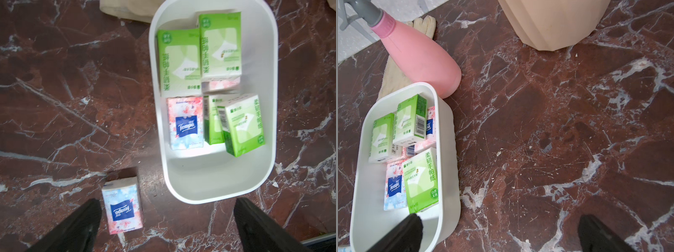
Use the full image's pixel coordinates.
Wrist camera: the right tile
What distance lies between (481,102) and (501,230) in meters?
0.199

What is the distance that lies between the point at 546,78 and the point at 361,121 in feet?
1.471

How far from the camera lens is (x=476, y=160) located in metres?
0.279

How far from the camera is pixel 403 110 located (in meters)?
0.281

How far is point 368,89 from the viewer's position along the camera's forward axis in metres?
0.426

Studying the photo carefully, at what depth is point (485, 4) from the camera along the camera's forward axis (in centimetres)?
37.7

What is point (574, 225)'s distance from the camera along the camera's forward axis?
0.704 ft

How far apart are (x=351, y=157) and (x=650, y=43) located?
613 mm

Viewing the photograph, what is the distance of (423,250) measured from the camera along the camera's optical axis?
19.9 centimetres

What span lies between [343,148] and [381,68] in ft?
0.696

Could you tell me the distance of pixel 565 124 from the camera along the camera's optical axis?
25.3 cm

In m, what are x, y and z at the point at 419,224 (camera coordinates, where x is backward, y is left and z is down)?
(-0.091, 0.048, 0.051)

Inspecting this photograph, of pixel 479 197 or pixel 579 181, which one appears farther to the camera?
pixel 479 197

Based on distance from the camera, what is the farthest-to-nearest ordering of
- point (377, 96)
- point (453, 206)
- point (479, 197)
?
point (377, 96)
point (479, 197)
point (453, 206)

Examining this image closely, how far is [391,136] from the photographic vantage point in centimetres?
27.8

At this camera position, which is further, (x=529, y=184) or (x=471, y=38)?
(x=471, y=38)

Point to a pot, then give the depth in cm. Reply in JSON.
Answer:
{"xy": [550, 10], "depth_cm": 20.5}

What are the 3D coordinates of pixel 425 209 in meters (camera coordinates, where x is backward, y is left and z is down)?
(-0.222, 0.110, 0.105)

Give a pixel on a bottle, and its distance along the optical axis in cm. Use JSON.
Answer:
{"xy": [420, 61], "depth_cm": 26.1}
